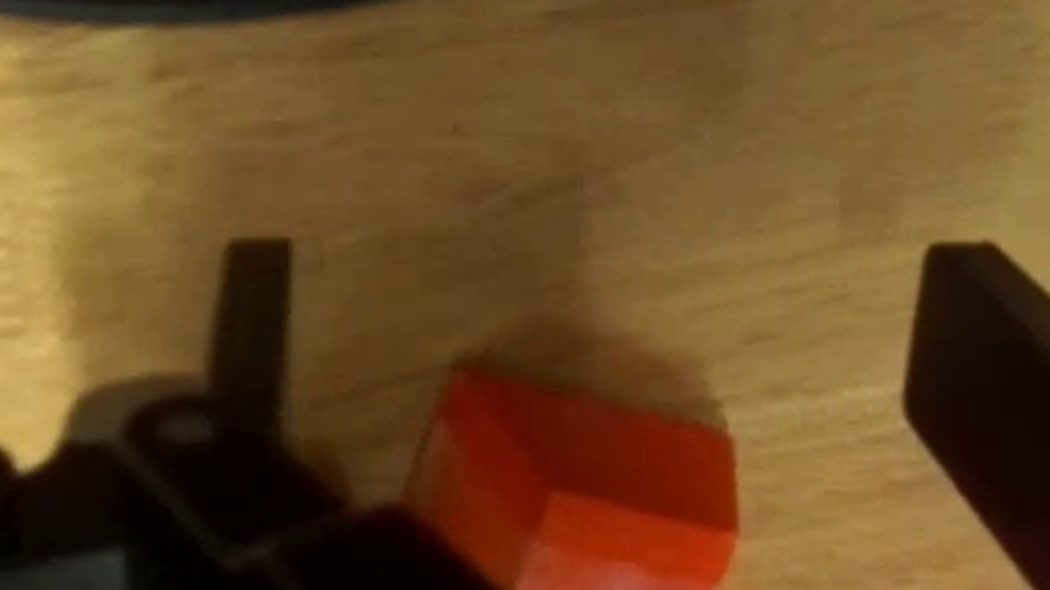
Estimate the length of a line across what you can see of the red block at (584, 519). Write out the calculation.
Physical size ~ 4.2 cm
Edges: (411, 473), (730, 558)
Apparent size = sqrt((730 - 411)**2 + (558 - 473)**2) = 330 px
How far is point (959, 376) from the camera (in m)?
0.154
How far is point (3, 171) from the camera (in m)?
0.186
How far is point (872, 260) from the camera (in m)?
0.194
